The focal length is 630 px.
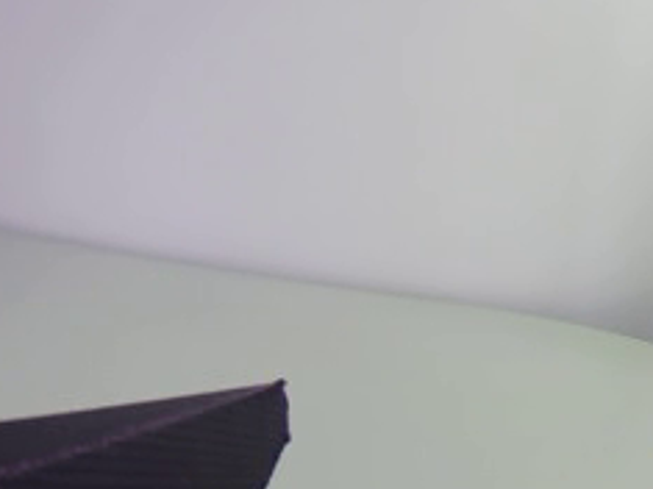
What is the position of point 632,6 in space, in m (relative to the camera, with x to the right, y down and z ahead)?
(0.366, -0.301, 0.680)

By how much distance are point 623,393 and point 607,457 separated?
0.142 metres

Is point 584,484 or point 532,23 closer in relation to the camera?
point 584,484

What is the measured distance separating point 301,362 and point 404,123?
1.086 feet

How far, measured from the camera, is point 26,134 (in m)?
0.819

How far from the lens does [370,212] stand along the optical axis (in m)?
0.786

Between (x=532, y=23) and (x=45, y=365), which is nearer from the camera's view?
(x=45, y=365)

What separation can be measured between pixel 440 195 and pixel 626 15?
0.329 m

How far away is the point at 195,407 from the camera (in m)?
0.090

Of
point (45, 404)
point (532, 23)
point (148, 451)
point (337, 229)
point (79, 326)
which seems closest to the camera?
point (148, 451)

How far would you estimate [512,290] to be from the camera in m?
0.788

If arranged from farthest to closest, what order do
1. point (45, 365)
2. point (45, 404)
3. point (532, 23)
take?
1. point (532, 23)
2. point (45, 365)
3. point (45, 404)

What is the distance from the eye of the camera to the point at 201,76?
2.523 ft

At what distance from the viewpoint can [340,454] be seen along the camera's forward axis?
0.430 m

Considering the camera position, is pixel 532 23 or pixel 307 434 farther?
pixel 532 23

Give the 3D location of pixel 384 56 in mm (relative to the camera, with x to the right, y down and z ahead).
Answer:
(64, -224, 736)

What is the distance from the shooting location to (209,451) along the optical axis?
0.296 feet

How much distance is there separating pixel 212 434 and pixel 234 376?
17.82 inches

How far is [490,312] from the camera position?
0.757 m

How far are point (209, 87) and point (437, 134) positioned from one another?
29.1 cm

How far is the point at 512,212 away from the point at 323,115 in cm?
26.4

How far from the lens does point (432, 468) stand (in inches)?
16.59

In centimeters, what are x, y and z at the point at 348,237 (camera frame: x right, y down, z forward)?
(2.8, -0.9, 79.7)
